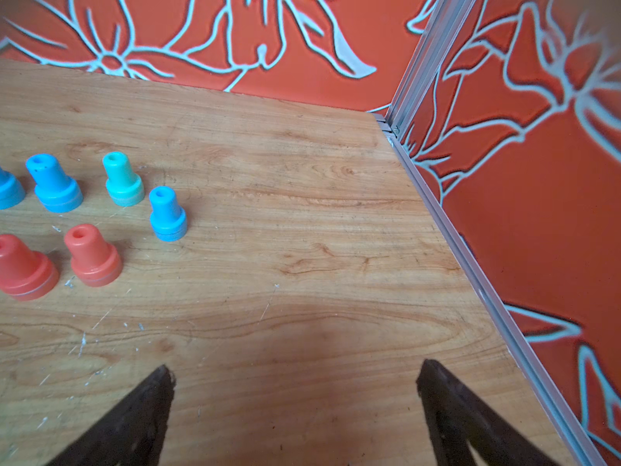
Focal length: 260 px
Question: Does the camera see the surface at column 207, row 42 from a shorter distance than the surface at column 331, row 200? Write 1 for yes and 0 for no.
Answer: 0

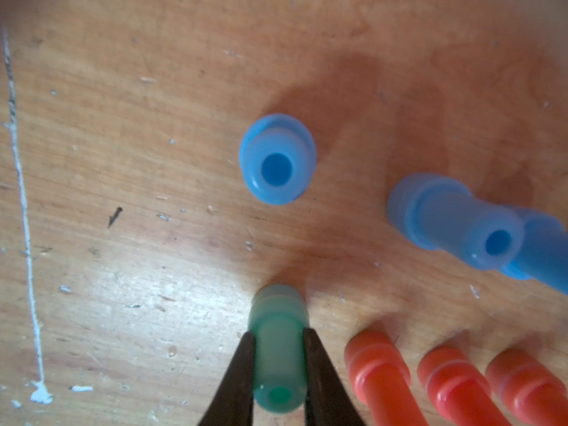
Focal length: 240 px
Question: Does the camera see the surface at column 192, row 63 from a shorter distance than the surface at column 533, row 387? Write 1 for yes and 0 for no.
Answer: 1

